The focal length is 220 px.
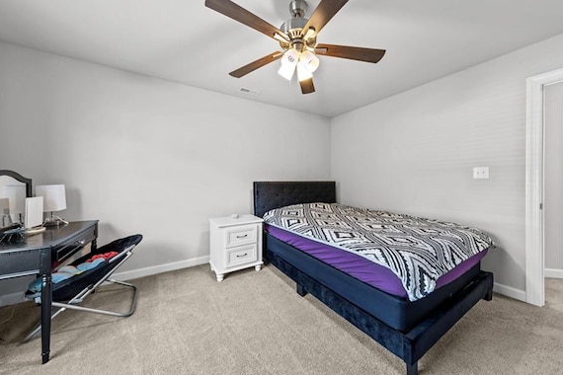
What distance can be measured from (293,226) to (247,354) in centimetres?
121

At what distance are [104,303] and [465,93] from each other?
4303 millimetres

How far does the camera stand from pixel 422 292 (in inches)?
50.7

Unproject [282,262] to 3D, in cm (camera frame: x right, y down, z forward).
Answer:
(3, 87, 257)

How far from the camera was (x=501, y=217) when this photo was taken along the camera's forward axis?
2.15 meters

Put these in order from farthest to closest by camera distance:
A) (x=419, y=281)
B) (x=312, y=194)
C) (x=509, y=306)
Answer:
(x=312, y=194) → (x=509, y=306) → (x=419, y=281)

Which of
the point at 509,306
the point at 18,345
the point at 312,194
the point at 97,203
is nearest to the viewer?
the point at 18,345

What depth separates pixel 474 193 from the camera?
2321mm

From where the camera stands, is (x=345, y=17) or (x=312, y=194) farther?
(x=312, y=194)

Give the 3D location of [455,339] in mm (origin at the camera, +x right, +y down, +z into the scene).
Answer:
(1285, 1122, 1580)

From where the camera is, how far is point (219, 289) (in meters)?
2.39

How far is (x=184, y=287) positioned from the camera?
2419 mm

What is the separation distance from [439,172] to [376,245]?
5.71 feet

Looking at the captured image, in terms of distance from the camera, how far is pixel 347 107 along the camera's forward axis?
11.9 feet

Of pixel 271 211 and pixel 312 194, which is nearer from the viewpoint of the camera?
pixel 271 211

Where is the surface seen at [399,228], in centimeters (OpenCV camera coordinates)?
(114, 40, 208)

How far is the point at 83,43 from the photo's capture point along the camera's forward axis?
206cm

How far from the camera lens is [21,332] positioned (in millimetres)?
1748

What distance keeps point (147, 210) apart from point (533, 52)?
4.30 m

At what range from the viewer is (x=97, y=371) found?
1390 mm

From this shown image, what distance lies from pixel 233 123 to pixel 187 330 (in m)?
2.53

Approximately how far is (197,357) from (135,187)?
2.00 meters

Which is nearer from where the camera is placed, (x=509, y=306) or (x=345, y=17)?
(x=345, y=17)
